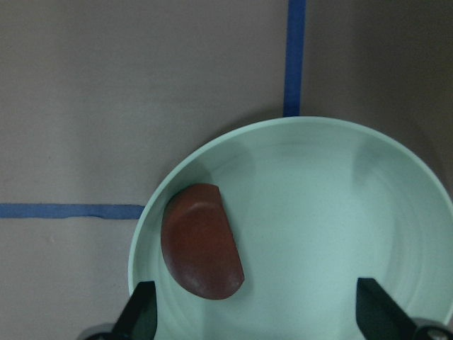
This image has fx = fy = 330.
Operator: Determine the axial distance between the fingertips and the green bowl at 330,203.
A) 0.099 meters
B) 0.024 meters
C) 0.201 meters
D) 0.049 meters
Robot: D
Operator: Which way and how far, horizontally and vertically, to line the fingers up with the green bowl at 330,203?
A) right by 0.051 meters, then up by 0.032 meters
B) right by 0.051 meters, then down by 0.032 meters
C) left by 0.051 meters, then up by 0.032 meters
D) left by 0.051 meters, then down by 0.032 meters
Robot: A
